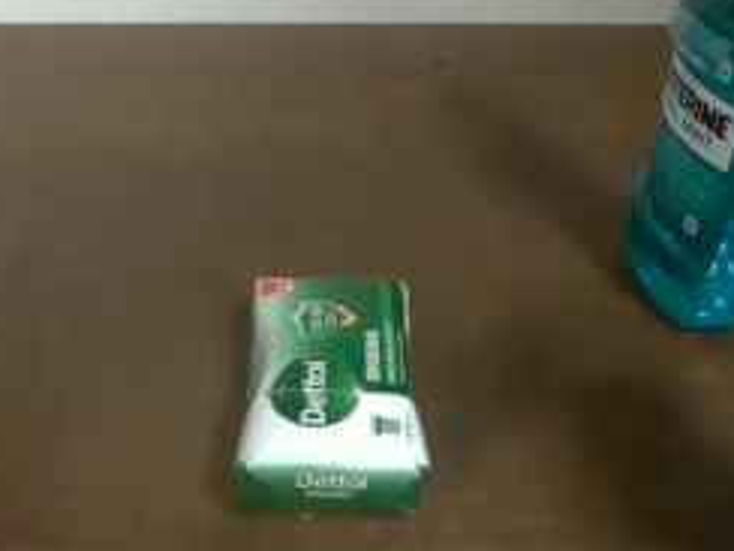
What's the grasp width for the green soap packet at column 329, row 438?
4.9 cm.

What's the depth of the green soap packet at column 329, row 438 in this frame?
28.9 cm.

